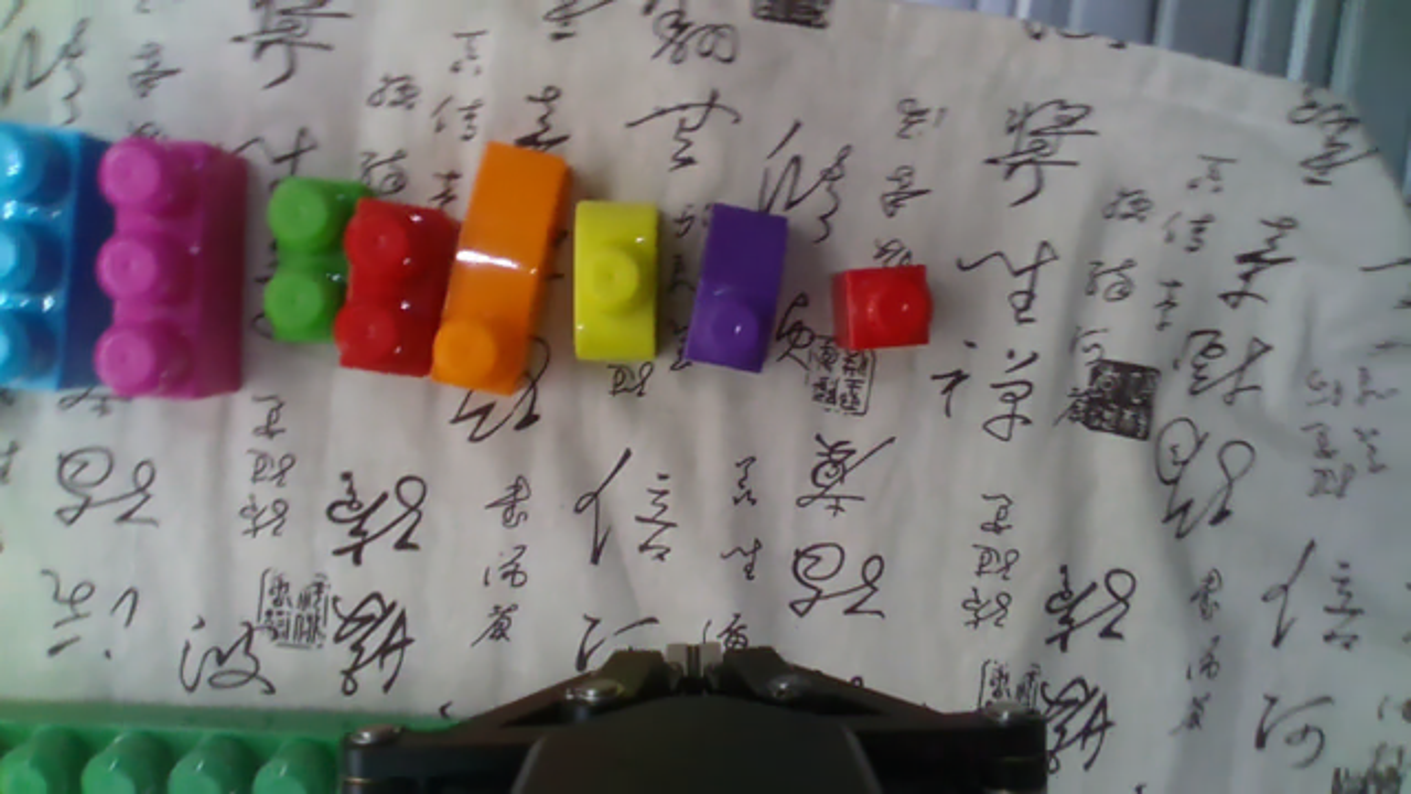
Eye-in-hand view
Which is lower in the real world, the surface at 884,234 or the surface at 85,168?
the surface at 884,234

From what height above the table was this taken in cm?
~41.0 cm

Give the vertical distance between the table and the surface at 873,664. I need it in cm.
~0.0 cm

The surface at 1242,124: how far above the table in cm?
~2.7 cm

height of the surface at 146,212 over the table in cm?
~4.5 cm

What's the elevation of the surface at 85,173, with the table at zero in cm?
~2.9 cm

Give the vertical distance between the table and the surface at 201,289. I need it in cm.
~3.1 cm

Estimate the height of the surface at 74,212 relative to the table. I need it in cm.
~3.2 cm

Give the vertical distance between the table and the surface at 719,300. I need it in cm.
~4.5 cm

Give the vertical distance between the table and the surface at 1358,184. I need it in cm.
~3.8 cm

